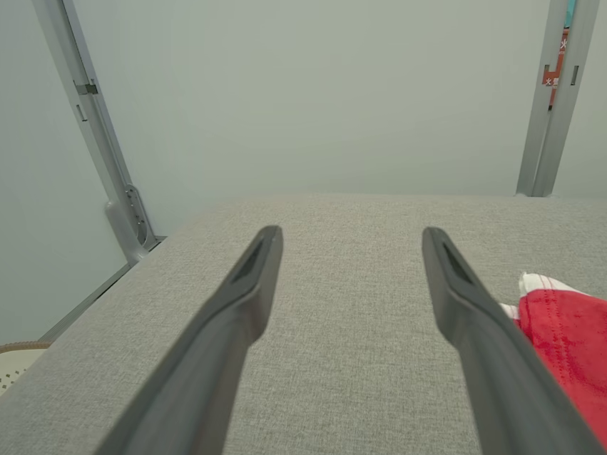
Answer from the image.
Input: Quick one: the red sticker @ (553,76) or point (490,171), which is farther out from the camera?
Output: point (490,171)
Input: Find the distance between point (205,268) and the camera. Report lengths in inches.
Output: 15 in
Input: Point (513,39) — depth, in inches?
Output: 23 in
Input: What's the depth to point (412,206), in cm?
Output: 43 cm
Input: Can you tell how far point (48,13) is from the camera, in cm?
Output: 68 cm
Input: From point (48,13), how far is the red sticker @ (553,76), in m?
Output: 0.96 m
